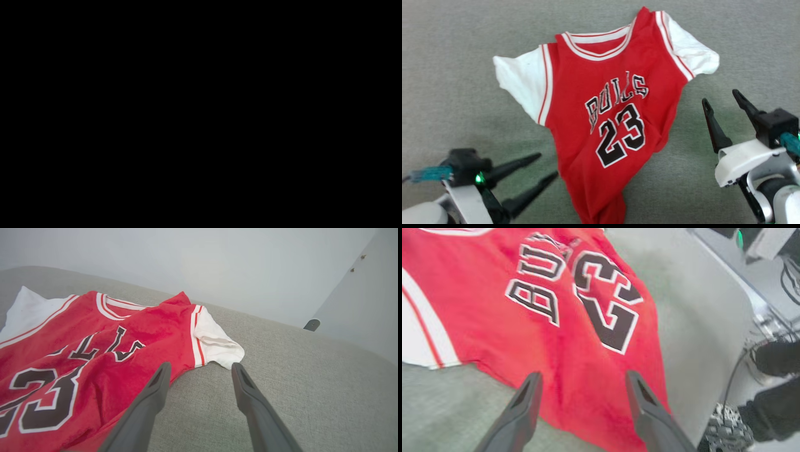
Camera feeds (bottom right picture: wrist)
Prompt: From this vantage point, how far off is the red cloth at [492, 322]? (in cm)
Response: 18.8 cm

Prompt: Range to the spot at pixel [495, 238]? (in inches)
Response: 9.6 in

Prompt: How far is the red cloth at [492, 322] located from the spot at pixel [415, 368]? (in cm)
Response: 6.8 cm

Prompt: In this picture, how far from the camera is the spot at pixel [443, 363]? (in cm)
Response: 15.4 cm

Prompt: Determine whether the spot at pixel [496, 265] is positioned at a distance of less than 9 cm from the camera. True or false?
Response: false

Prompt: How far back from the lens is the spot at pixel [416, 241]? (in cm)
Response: 19.8 cm

